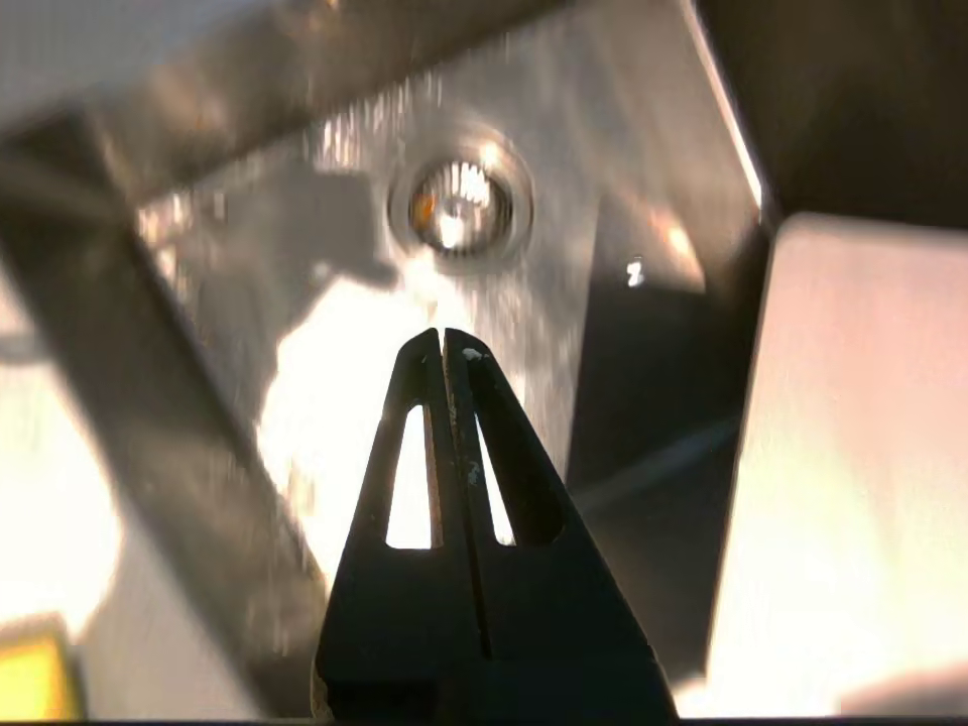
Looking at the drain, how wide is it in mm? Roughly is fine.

113

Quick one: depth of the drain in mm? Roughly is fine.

506

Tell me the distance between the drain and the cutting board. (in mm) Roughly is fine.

317

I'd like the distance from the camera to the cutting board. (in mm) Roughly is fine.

339

